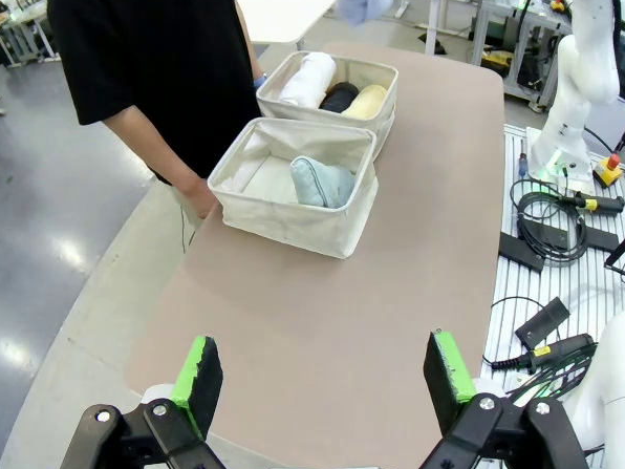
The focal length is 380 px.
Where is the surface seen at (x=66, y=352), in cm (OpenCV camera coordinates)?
(-121.7, 57.4, 154.2)

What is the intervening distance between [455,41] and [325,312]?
3098 millimetres

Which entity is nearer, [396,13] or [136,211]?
[136,211]

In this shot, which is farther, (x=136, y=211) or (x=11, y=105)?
(x=11, y=105)

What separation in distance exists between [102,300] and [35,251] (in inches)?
29.06

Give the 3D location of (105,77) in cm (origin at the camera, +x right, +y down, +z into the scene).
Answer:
(-38.6, -29.5, 59.6)

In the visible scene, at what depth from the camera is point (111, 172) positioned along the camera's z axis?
2249 mm

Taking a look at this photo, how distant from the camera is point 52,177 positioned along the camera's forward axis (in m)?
2.291

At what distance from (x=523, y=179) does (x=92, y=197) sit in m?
2.314

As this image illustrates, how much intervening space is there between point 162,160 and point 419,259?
576 millimetres

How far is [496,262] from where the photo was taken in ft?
2.233

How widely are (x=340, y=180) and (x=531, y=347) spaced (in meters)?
0.539

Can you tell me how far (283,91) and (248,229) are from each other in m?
0.324

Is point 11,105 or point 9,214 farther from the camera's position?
point 11,105

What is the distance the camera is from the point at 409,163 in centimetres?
83.6

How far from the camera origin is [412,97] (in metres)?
0.977

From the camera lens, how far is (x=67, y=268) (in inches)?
72.24

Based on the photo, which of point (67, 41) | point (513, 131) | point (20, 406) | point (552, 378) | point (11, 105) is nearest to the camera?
point (67, 41)

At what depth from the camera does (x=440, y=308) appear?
640mm

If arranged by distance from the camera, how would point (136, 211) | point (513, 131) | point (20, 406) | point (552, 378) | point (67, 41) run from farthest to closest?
point (136, 211)
point (20, 406)
point (513, 131)
point (552, 378)
point (67, 41)

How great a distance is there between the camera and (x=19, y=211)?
2.139 meters

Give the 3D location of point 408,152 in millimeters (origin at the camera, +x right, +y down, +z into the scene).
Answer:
(223, -191, 855)

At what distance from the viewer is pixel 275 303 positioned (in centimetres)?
66.9
